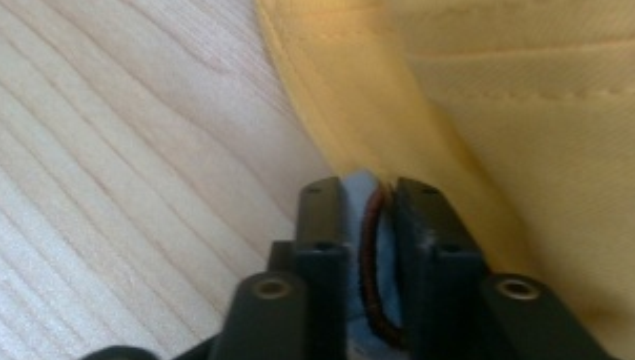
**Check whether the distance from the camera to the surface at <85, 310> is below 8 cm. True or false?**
False

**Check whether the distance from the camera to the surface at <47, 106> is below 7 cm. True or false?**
False

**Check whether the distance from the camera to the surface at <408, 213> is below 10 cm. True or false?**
True

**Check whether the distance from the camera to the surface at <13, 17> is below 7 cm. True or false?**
False

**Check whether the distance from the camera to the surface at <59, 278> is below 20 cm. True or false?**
True

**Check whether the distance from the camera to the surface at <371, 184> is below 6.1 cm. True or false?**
False

